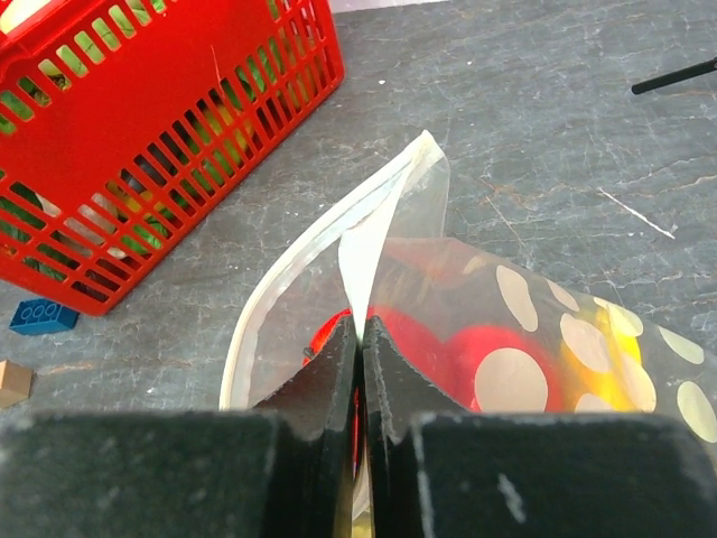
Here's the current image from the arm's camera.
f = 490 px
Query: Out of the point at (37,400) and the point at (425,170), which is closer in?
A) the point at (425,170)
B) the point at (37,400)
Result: A
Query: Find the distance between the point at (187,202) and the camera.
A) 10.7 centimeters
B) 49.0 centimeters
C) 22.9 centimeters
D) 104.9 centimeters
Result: B
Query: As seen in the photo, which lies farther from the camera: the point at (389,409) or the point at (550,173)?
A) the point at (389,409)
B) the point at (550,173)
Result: B
